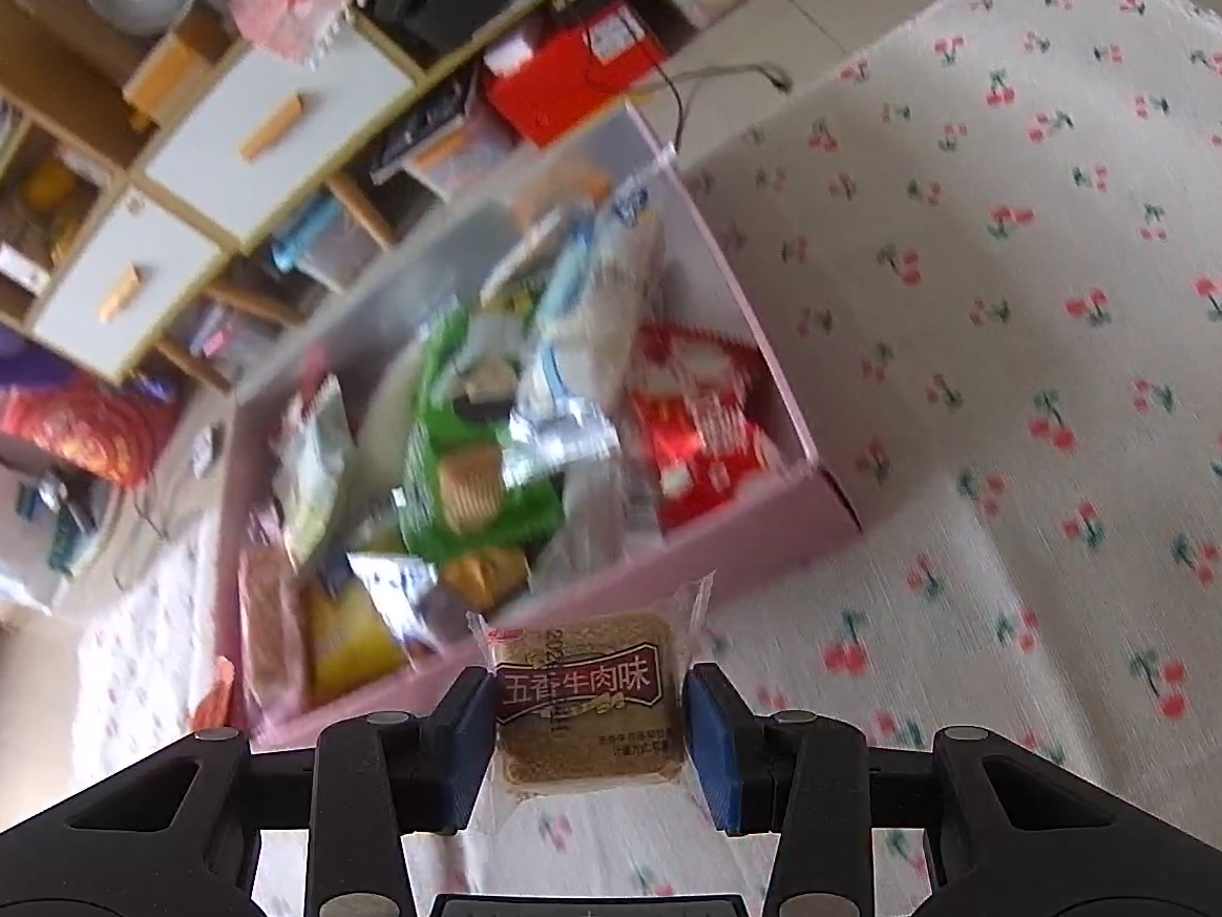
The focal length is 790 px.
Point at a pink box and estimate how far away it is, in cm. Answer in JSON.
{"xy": [674, 548], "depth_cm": 19.7}
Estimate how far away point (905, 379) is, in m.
0.224
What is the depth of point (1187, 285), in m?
0.175
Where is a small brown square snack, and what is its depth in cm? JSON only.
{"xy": [590, 706], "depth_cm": 12.6}
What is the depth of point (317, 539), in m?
0.282
